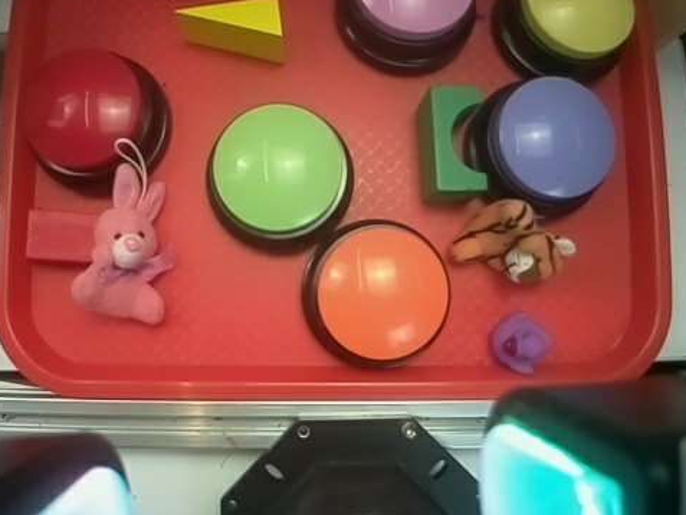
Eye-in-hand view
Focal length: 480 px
The image puts the yellow wedge at 235,28 at a depth of 27cm.
Along the camera's viewing axis, the spot at 496,59 is 31cm out.
A string stretched from the red tray at 20,347 to the yellow wedge at 235,28 would measure 22cm.
